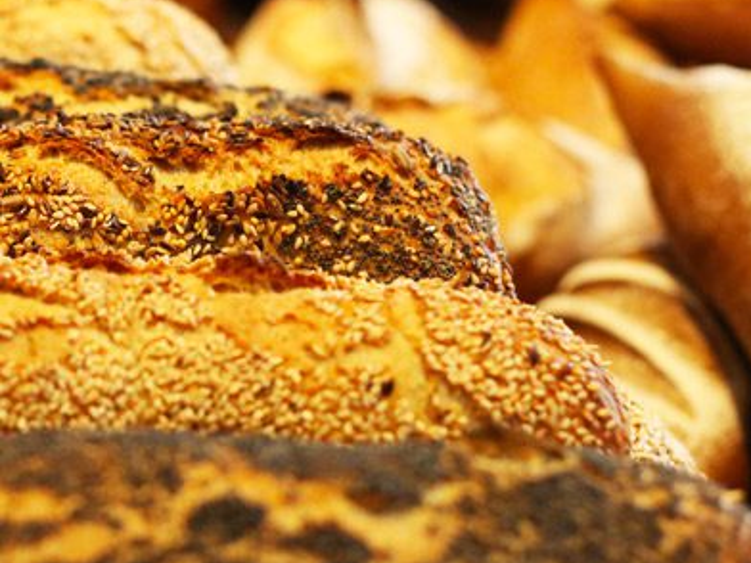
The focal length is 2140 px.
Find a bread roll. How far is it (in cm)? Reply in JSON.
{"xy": [347, 64], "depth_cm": 136.6}
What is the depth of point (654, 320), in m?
1.082
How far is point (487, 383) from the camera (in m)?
0.798
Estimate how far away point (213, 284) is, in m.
0.812
